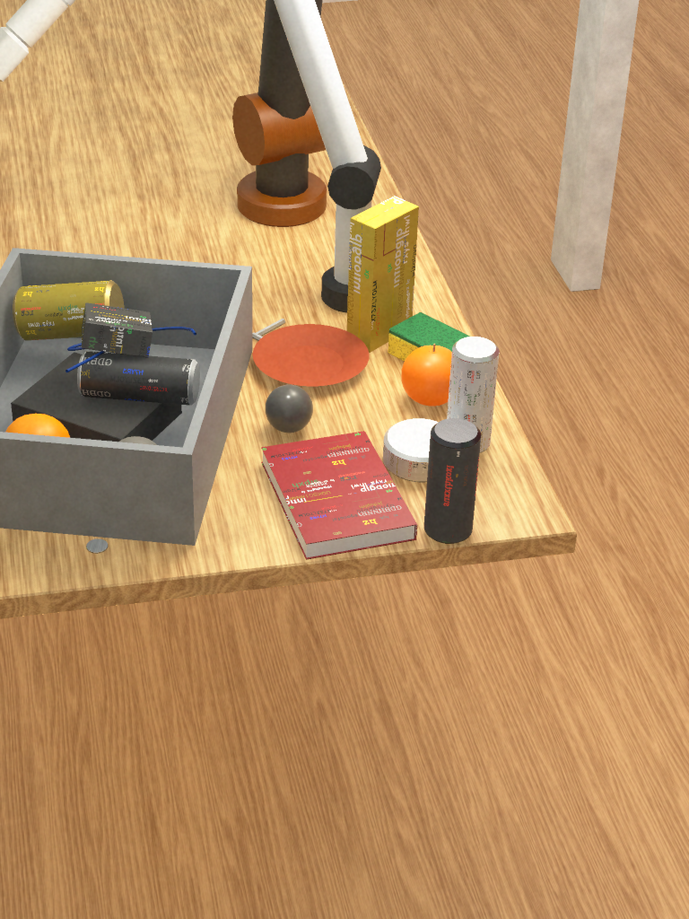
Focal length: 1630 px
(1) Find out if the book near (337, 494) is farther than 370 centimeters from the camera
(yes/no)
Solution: no
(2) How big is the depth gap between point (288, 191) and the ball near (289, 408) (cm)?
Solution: 45
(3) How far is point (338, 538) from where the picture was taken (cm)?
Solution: 174
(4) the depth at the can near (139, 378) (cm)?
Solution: 186
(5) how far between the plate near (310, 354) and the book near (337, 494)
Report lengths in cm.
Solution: 32
